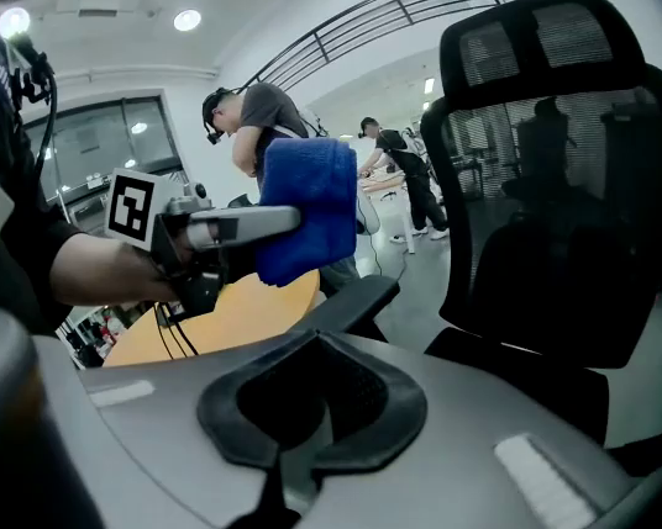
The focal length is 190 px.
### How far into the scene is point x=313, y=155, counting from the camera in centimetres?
approx. 14.2 centimeters

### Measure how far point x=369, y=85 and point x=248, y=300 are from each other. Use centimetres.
approx. 380.1 centimeters

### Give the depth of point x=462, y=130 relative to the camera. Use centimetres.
approx. 26.8 centimeters

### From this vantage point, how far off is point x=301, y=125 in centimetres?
approx. 67.6 centimeters

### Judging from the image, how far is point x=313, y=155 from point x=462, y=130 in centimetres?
approx. 34.7 centimeters

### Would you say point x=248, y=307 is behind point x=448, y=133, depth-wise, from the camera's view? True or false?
true

